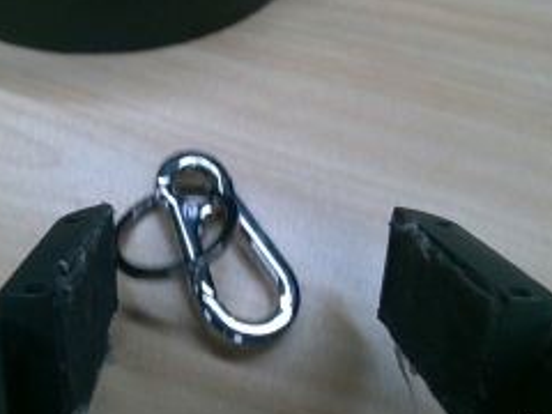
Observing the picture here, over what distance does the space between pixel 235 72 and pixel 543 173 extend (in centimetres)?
8.8

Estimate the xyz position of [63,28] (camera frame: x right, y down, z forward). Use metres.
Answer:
(-0.056, -0.047, 0.128)

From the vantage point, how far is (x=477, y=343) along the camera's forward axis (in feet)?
0.240

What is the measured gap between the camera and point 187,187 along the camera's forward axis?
0.401 ft

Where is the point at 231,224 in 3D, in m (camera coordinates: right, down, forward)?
(-0.011, 0.004, 0.118)

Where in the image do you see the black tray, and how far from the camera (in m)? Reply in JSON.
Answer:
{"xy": [102, 3], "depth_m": 0.122}

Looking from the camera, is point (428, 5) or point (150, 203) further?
point (428, 5)

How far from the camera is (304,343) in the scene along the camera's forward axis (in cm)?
11.1

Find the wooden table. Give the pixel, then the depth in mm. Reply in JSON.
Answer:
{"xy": [468, 88], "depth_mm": 155}

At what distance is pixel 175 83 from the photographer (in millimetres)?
137

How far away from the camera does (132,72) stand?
137 millimetres

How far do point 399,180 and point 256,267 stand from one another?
0.046 m

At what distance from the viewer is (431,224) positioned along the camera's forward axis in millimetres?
91

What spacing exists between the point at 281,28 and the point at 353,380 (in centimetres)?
10.2

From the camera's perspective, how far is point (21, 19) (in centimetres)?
12.5

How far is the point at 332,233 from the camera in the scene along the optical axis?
12.5 cm

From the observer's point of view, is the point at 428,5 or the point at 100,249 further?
the point at 428,5

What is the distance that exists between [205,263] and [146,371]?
0.088 ft

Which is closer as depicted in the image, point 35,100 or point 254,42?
point 35,100

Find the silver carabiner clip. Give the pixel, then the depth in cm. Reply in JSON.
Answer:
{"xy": [228, 251], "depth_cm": 11.7}
